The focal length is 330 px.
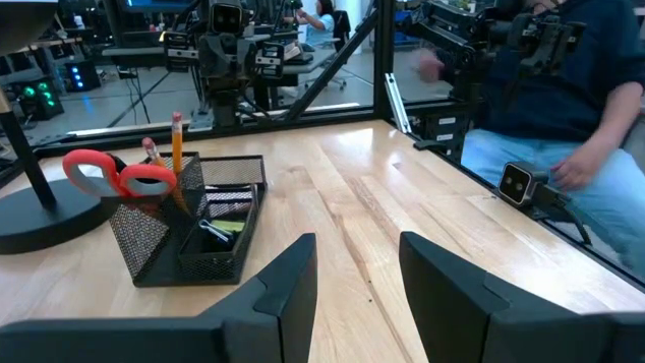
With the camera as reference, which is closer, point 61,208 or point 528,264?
point 528,264

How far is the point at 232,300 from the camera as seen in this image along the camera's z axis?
6.4 centimetres

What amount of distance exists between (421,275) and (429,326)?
1.3 cm

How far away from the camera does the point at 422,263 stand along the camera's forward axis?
85 mm

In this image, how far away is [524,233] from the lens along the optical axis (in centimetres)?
36.4

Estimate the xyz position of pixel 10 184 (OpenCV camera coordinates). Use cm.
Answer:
(-50.9, 0.5, 53.7)

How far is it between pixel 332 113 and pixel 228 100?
0.242m

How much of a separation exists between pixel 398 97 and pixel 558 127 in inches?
16.07

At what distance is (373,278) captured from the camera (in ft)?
1.028

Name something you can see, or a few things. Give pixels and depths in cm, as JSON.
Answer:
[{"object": "organizer", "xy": [150, 243], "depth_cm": 32.8}]

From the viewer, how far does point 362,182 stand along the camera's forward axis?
0.499m

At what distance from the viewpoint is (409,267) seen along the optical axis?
0.094 metres

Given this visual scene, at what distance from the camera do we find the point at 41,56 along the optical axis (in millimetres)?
4219

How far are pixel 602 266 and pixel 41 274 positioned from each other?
0.566 meters

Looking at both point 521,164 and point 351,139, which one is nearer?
point 521,164

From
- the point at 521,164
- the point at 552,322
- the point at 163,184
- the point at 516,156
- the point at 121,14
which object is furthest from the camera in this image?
the point at 121,14

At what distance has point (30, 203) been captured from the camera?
42.3 centimetres

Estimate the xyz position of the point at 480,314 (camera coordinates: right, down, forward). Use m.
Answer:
(0.029, 0.024, 0.059)
